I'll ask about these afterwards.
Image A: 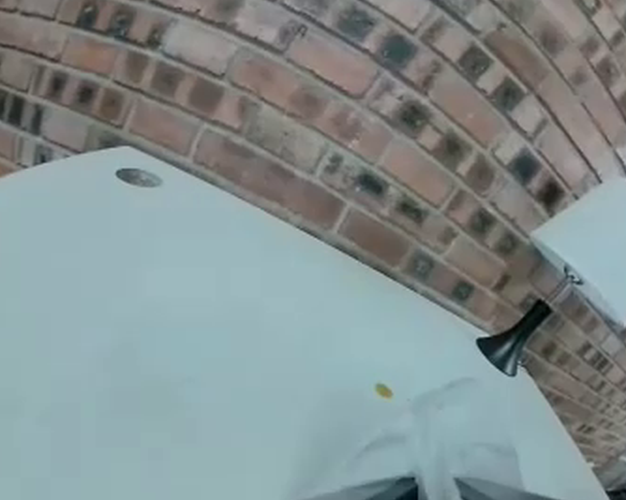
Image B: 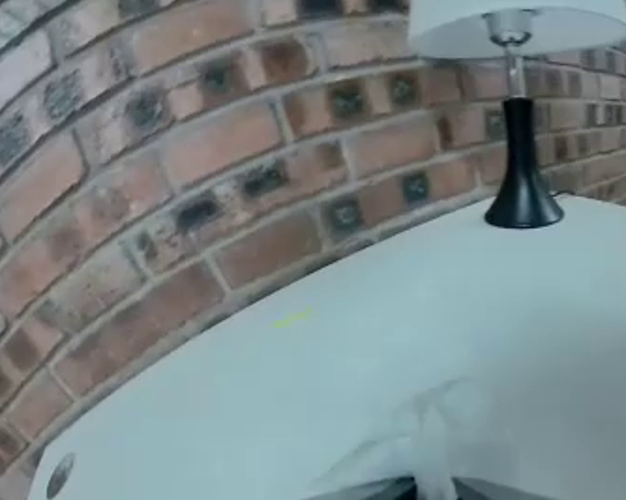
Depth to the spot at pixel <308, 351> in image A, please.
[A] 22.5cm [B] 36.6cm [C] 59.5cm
[A] 22.5cm

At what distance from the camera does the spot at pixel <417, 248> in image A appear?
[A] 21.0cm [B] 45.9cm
[B] 45.9cm

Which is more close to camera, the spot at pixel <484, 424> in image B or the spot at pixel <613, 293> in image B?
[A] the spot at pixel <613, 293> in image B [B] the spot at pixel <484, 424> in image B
[B] the spot at pixel <484, 424> in image B

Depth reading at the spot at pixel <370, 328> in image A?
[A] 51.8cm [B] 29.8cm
[B] 29.8cm

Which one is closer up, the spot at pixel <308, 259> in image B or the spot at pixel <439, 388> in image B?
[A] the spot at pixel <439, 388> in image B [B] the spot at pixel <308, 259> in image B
[A] the spot at pixel <439, 388> in image B

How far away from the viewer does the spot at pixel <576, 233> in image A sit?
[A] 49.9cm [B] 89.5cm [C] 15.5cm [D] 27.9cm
[D] 27.9cm

